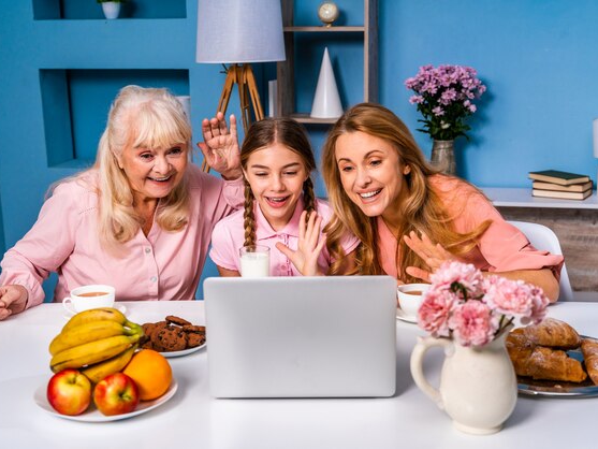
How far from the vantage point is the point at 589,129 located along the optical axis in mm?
3346

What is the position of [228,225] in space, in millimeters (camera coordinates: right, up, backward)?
(-195, -1, -2050)

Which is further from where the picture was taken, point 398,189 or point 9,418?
point 398,189

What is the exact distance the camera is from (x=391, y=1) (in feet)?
11.1

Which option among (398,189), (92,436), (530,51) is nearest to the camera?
(92,436)

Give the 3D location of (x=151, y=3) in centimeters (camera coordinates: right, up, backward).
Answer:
(-71, 107, -361)

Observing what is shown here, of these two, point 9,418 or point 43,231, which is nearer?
point 9,418

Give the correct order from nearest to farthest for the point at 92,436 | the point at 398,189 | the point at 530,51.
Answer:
the point at 92,436
the point at 398,189
the point at 530,51

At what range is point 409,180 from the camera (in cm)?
200

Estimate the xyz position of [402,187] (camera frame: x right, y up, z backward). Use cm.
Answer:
(27, 10, -199)

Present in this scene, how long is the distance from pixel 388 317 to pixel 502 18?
8.19 ft

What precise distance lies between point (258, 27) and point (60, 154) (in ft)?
4.59

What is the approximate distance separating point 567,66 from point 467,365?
259 cm

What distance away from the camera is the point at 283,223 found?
6.78 ft

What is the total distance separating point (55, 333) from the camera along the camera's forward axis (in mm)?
1577

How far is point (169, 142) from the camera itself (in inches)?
76.3

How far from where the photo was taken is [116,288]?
2.00m

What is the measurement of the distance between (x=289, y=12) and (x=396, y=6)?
0.49m

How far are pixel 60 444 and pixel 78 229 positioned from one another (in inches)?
38.5

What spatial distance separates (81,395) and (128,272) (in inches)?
34.1

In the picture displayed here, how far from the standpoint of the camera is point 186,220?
207 centimetres

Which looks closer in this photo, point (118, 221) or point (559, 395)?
point (559, 395)

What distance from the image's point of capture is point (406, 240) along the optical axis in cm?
168
